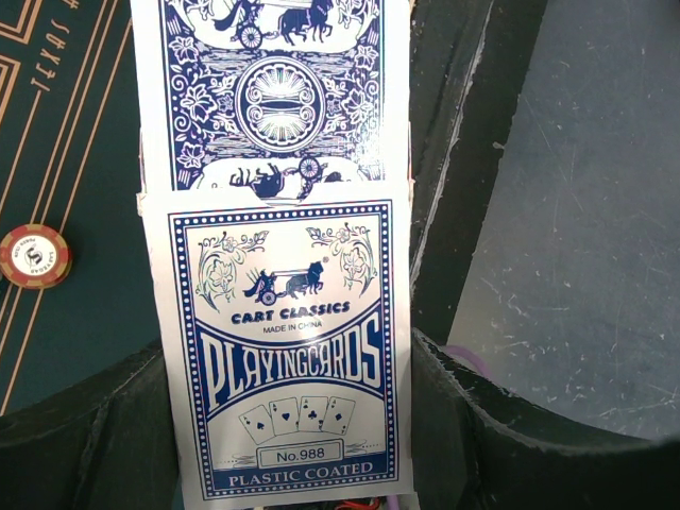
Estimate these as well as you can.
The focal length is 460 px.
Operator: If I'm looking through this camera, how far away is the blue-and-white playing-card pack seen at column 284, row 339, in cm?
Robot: Its depth is about 11.3 cm.
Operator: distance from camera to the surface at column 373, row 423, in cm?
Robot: The depth is 7.4 cm.
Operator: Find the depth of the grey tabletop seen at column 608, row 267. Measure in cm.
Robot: Estimated at 43.4 cm.
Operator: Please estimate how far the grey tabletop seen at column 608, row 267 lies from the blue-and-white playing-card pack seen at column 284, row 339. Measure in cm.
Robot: Somewhere around 41.6 cm.
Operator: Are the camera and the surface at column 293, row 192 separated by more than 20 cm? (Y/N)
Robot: N.
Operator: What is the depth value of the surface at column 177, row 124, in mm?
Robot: 102 mm, roughly.
